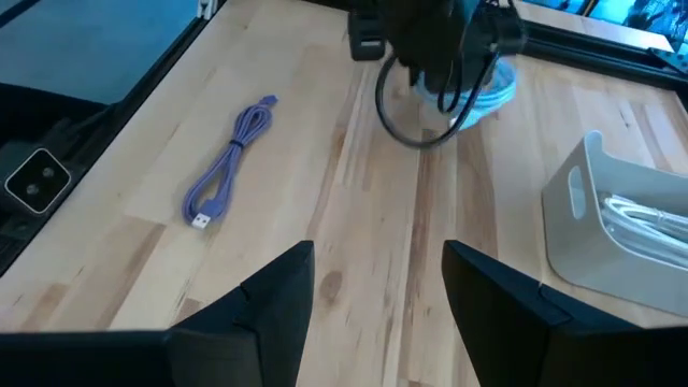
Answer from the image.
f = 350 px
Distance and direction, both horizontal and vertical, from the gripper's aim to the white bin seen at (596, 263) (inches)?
7.8 right / 4.1 down
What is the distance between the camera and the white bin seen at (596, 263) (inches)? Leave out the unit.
11.6
